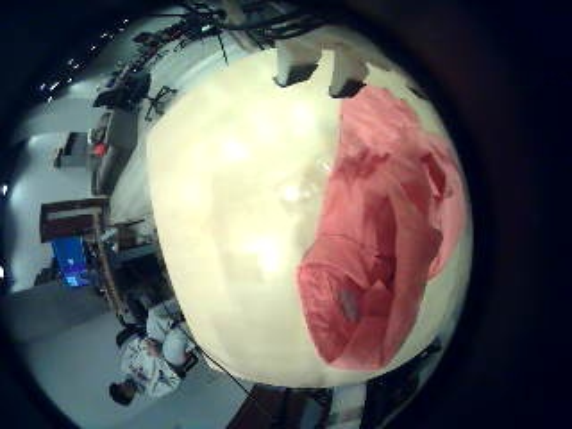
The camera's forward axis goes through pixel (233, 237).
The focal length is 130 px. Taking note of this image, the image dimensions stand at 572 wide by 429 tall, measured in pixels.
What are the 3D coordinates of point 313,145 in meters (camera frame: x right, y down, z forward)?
(0.099, -0.115, 0.129)

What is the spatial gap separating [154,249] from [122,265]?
96.0cm

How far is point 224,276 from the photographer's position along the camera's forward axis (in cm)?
22.5

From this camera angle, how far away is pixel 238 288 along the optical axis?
0.706 ft

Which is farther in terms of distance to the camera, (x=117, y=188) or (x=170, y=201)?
(x=117, y=188)

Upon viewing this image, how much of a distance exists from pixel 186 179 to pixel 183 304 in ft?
0.963

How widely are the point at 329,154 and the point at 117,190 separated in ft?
12.601

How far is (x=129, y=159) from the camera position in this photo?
6.408 feet

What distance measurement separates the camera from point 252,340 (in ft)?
0.721

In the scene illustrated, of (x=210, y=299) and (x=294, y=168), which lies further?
(x=210, y=299)

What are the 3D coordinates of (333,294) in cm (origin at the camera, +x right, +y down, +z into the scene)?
(11.4, 6.5, 12.4)

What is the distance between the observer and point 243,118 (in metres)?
0.163

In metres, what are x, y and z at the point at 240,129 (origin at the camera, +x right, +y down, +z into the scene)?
(0.010, -0.167, 0.170)

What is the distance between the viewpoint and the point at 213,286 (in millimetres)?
242

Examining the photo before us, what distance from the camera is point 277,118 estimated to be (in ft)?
0.462

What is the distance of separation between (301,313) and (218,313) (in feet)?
0.518

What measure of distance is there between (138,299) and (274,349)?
73.18 inches

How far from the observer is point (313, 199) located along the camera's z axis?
0.468 feet

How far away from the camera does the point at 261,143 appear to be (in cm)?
16.0

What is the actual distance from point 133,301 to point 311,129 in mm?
2061

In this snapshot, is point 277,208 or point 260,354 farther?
point 260,354

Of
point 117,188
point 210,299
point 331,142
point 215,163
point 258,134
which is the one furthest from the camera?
point 117,188

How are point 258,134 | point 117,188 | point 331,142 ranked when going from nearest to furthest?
1. point 331,142
2. point 258,134
3. point 117,188
